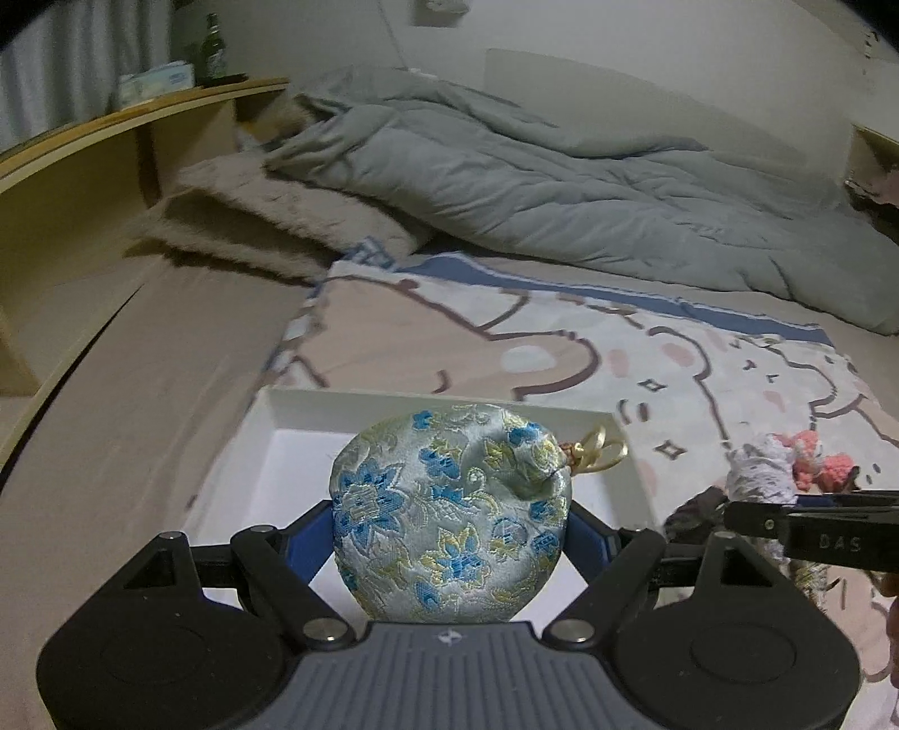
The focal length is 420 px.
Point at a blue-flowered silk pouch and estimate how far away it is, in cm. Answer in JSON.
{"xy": [450, 503], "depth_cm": 12.1}
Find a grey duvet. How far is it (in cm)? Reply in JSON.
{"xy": [660, 209], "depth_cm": 72.6}
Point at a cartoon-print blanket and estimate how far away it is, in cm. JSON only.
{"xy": [691, 388], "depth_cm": 46.1}
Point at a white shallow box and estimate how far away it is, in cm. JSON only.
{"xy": [273, 472], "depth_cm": 33.3}
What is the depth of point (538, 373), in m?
0.466
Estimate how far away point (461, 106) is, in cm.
74.6
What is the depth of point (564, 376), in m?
0.465
